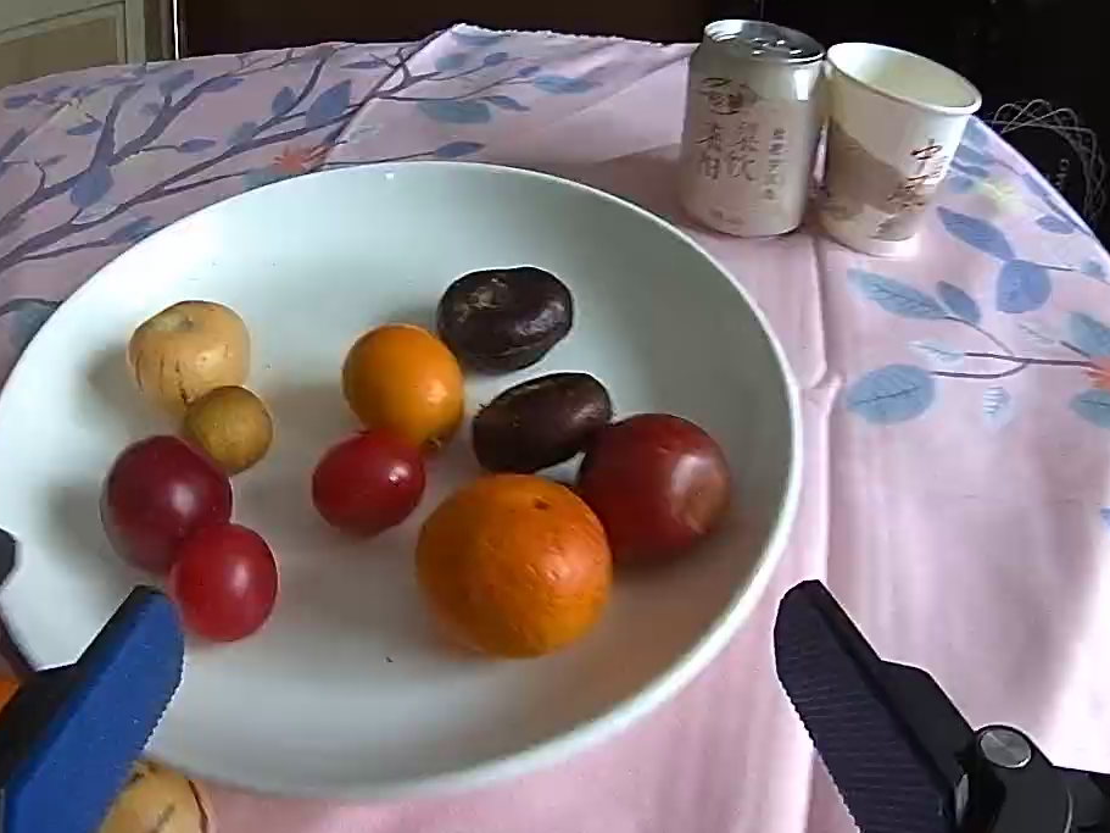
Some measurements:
Question: A robot must accept the correct claim about distance to the camera. Which does it accept: the orange at [513, 560] is nearer or the paper cup is nearer?
Answer: The orange is nearer.

Question: If the orange at [513, 560] got shoved away from the paper cup, would it move to the right from the camera's view?
Answer: No.

Question: When the orange at [513, 560] is spotted after the paper cup during a straight side-to-side glance across the photo, toward which side, right or left, is the glance moving?
Answer: Left.

Question: Which side of the frame should the arm head for if it wants to avoid the white plate at [344, 698]: right or left?
Answer: Right.

Question: If an editor dragged the two together until they overlapped, respecting occlusion by depth, which of the paper cup or the orange at [513, 560] would get covered?
Answer: The paper cup.

